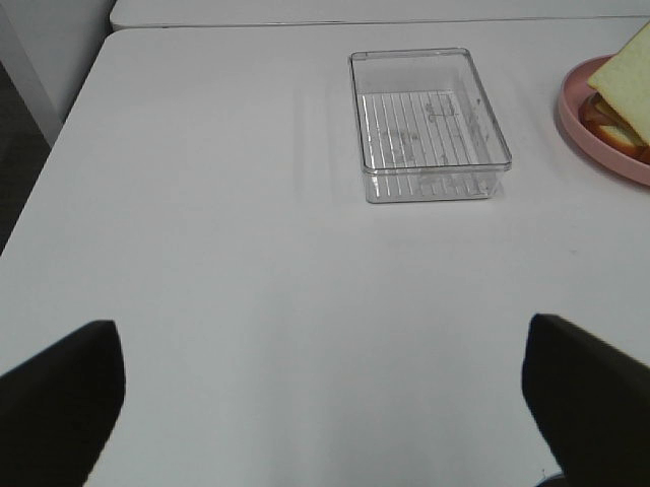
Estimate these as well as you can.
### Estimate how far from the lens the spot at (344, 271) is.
43.1 centimeters

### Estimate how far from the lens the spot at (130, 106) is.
58.1 centimeters

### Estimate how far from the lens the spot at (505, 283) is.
42.1 centimeters

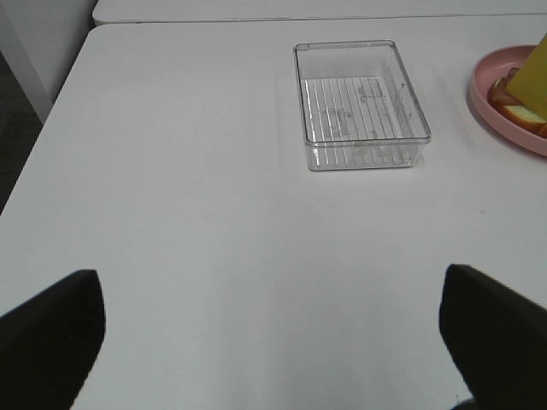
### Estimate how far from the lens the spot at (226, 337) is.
35.9 centimeters

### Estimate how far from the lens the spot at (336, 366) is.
34.2 centimeters

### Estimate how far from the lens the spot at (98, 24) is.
69.9 centimeters

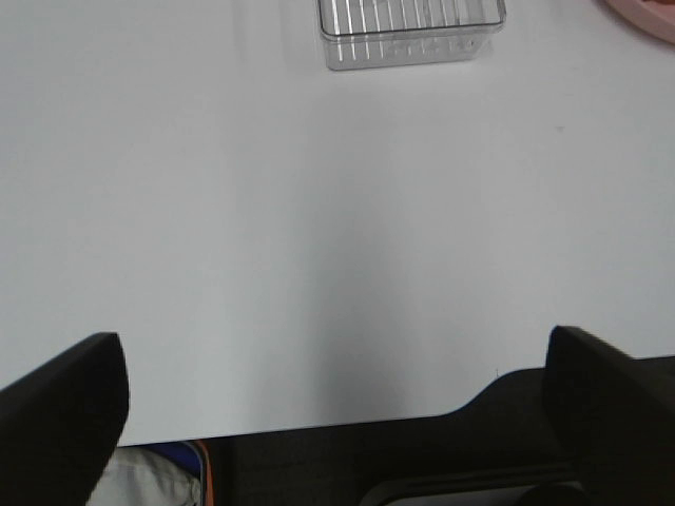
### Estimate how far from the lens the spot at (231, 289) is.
36.2 centimeters

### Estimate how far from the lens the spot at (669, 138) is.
40.7 centimeters

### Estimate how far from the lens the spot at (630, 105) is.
41.3 centimeters

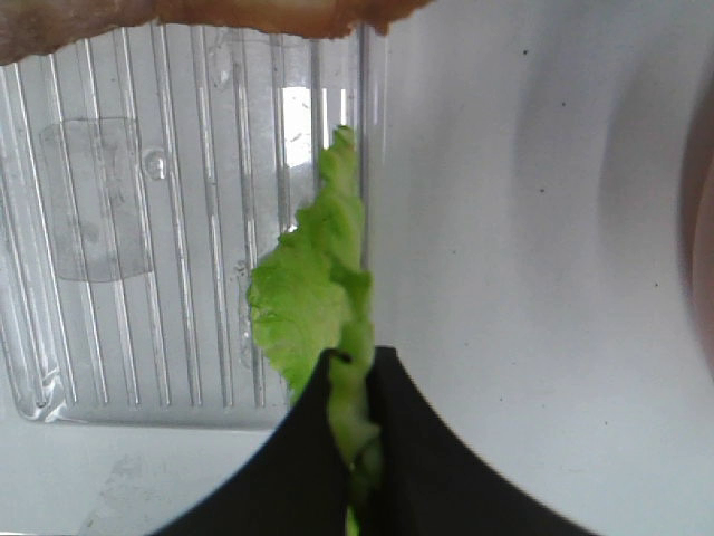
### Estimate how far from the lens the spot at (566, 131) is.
16.0 centimeters

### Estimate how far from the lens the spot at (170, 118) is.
16.3 centimeters

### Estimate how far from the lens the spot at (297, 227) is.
17.0 centimeters

